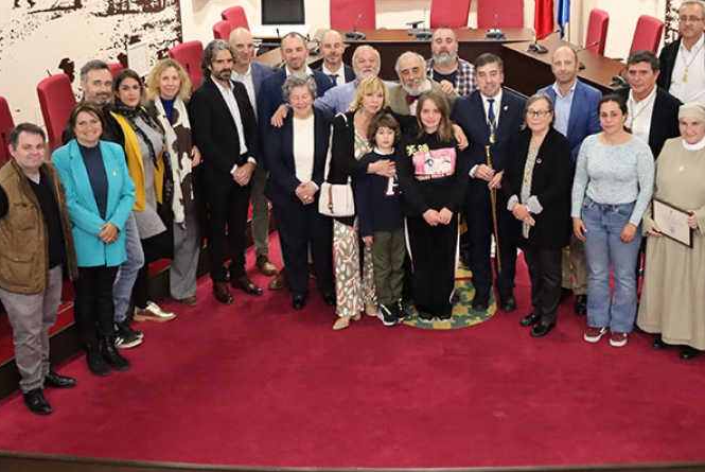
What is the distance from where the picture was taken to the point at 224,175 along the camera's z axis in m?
5.45

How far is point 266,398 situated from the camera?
15.4ft

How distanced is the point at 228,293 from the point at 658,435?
8.74ft

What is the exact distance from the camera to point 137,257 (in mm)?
4969

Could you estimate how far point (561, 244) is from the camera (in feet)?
16.5

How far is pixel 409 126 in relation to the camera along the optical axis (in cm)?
515

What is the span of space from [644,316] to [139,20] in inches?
241

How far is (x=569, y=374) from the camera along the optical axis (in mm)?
4793

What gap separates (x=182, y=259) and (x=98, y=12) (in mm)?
3916

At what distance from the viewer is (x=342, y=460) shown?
4161 millimetres

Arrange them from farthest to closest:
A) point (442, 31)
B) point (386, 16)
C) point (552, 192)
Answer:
point (386, 16)
point (442, 31)
point (552, 192)

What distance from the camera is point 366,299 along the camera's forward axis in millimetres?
5485

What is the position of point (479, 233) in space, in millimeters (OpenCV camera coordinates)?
(719, -12, 5361)

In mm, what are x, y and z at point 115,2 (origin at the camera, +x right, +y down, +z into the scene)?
(-2191, -2156, 8888)

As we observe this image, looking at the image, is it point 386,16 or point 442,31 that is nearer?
point 442,31

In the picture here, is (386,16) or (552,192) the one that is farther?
(386,16)

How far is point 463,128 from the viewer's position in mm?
5210

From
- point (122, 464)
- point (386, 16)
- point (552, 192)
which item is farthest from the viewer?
point (386, 16)

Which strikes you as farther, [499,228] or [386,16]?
[386,16]

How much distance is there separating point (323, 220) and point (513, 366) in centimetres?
136

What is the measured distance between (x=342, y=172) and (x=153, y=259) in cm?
112

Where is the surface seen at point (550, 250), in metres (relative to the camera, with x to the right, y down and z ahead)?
(1.06, 0.08, 5.06)

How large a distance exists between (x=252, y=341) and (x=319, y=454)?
1212 millimetres
